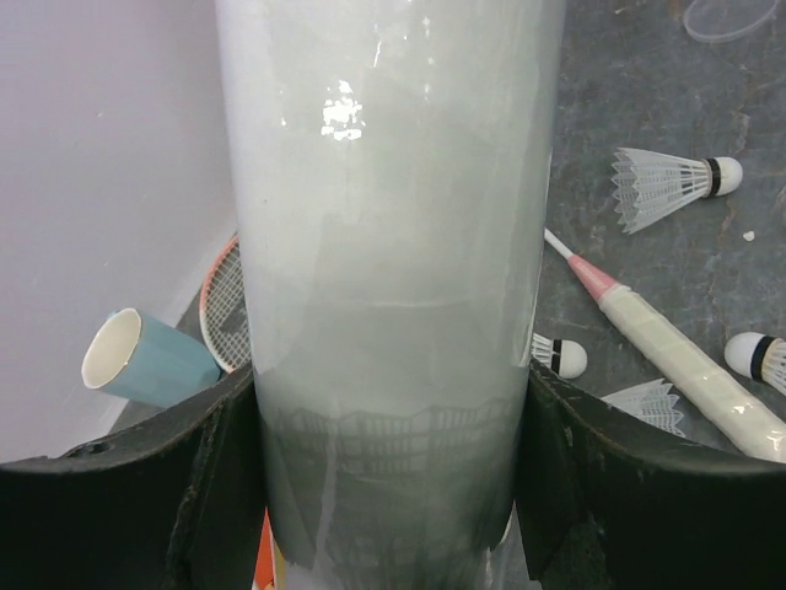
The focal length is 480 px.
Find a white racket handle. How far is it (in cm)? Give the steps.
Location: (752, 427)
Edges: (682, 392), (711, 360)
Span in pixels = sqrt((711 - 682)^2 + (392 - 360)^2) = 43 px
Actual span: about 2.5 cm
Distance = focal length * actual span / span in pixels = 480 * 2.5 / 43 = 27.9 cm
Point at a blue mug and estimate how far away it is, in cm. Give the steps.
Location: (143, 361)
Edges: (135, 400), (171, 327)
Span in pixels = sqrt((171 - 135)^2 + (400 - 327)^2) = 81 px
Actual span: about 7.6 cm
Distance = focal length * actual span / span in pixels = 480 * 7.6 / 81 = 45.0 cm
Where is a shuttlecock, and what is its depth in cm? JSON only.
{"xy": [656, 183], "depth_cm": 32.4}
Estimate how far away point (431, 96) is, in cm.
7.5
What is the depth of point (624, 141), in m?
0.404
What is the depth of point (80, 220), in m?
0.536
